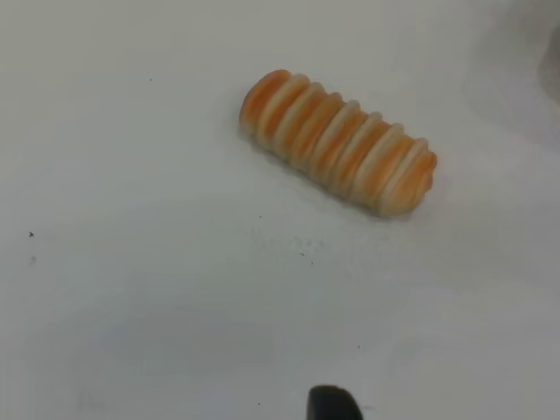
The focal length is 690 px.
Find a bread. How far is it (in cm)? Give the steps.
Location: (363, 158)
Edge pixels: (247, 96), (426, 191)
Size in pixels = √((426 - 247)² + (191 - 96)²) = 203 px
Real size ≈ 13.4 cm
Depth = focal length × real size / size in pixels = 690 × 13.4 / 203 = 45.5 cm
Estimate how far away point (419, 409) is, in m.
0.396
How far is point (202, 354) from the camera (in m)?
0.417
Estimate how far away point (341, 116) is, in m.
0.455
